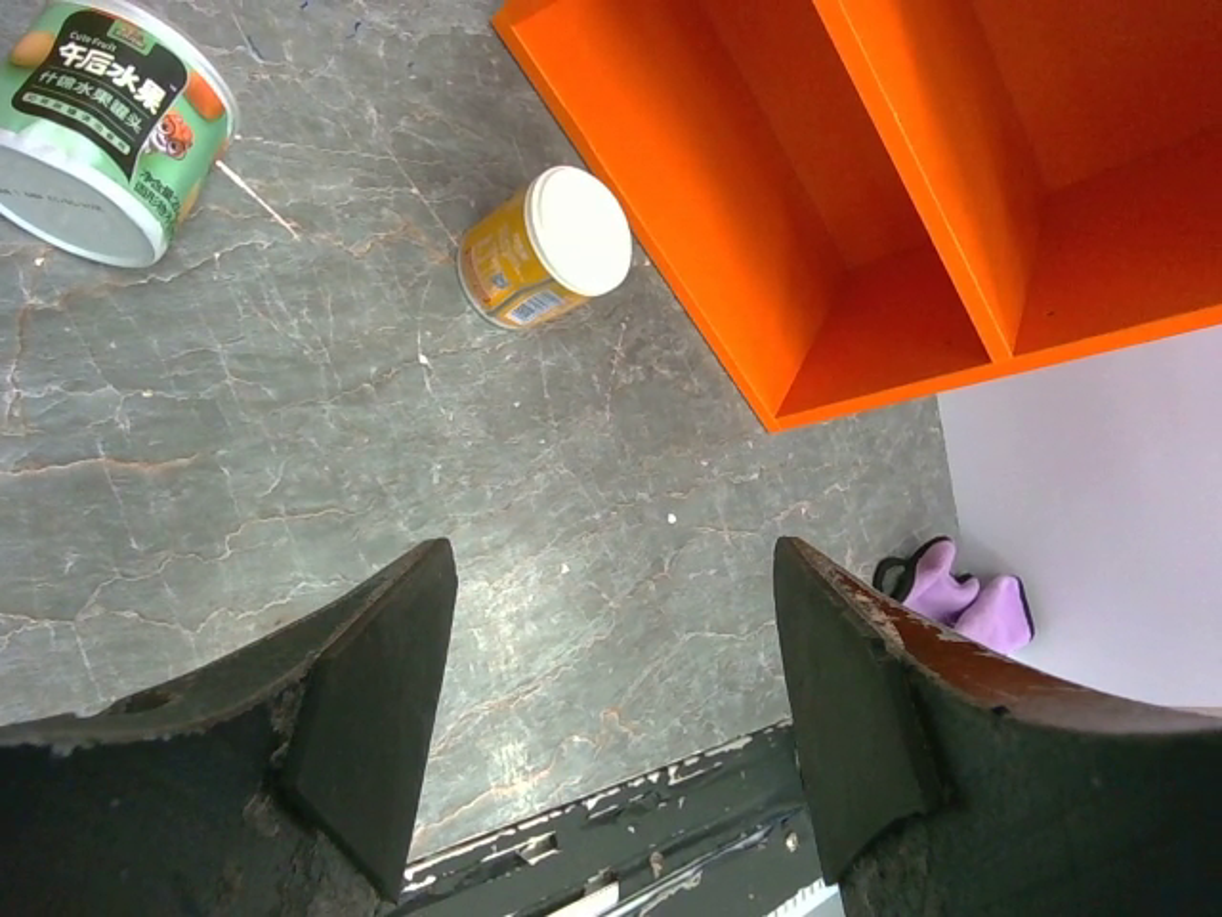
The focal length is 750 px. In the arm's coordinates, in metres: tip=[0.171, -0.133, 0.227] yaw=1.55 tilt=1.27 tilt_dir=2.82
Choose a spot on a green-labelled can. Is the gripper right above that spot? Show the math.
Green-labelled can: pixel (115, 127)
Spot straight below the gripper: (248, 611)
Offset right in the image ≈ -0.081 m
Offset up in the image ≈ 0.150 m
Image right, in the arm's axes = (cos(yaw), sin(yaw)) = (cos(1.55), sin(1.55)) = (0.021, 1.000)
Image up, in the arm's axes = (-sin(yaw), cos(yaw)) = (-1.000, 0.021)
Move = offset right × image right + offset up × image up = -0.081 × (0.021, 1.000) + 0.150 × (-1.000, 0.021) = (-0.152, -0.078) m
New position = tip + move = (0.171, -0.133) + (-0.152, -0.078) = (0.019, -0.211) m
Length of the move = √((-0.152)² + (-0.078)²) = 0.171 m
Lined up (within 0.02 m)? 0.171 ≥ 0.02, so no
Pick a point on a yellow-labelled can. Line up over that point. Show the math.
Yellow-labelled can: pixel (545, 243)
Spot straight below the gripper: (248, 611)
Offset right in the image ≈ 0.092 m
Offset up in the image ≈ 0.174 m
Image right, in the arm's axes = (cos(yaw), sin(yaw)) = (cos(1.55), sin(1.55)) = (0.021, 1.000)
Image up, in the arm's axes = (-sin(yaw), cos(yaw)) = (-1.000, 0.021)
Move = offset right × image right + offset up × image up = 0.092 × (0.021, 1.000) + 0.174 × (-1.000, 0.021) = (-0.172, 0.096) m
New position = tip + move = (0.171, -0.133) + (-0.172, 0.096) = (-0.001, -0.037) m
Length of the move = √((-0.172)² + 0.096²) = 0.197 m
Already lined up (within 0.02 m)? 0.197 ≥ 0.02, so no
